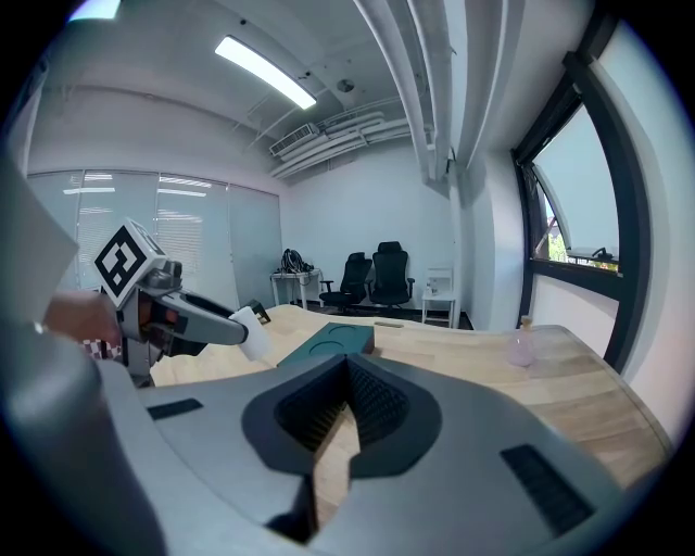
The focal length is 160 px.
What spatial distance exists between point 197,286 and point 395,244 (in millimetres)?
3000

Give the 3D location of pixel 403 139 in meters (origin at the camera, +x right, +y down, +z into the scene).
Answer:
(0.872, -2.139, 2.087)

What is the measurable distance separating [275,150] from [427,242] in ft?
9.605

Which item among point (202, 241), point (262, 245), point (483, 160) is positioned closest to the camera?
point (483, 160)

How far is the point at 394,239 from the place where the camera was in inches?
94.82

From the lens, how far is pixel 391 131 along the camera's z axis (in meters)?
1.867

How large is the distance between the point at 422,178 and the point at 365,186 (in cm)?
92.0

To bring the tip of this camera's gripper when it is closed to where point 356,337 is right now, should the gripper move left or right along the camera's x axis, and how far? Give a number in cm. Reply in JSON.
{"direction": "right", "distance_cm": 2.9}

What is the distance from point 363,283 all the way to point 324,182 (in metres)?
2.012

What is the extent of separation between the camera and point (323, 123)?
2010 millimetres

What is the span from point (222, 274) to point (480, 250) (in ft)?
11.354

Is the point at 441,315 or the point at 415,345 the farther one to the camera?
the point at 441,315

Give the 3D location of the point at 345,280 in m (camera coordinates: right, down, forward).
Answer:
(-0.037, 0.093, 2.574)

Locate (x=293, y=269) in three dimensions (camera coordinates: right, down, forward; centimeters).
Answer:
(-90.2, -8.2, 264.1)

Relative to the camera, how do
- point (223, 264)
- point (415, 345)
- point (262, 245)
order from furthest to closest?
1. point (262, 245)
2. point (223, 264)
3. point (415, 345)

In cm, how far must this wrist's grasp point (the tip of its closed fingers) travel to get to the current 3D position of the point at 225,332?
12.8

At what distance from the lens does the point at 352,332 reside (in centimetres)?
44.0

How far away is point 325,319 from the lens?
0.725 m

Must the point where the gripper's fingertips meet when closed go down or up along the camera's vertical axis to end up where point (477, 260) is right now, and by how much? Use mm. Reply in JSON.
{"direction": "up", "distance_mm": 221}

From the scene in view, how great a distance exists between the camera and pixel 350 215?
265.5cm

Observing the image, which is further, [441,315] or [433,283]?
[441,315]

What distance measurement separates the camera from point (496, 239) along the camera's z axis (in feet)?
3.251

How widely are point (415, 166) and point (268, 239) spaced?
2846mm

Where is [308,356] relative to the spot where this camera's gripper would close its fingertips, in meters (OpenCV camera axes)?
(-0.080, 0.128, 0.229)

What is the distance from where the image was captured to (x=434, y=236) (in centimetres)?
215.7

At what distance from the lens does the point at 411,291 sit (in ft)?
6.896

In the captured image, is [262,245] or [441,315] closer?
[441,315]
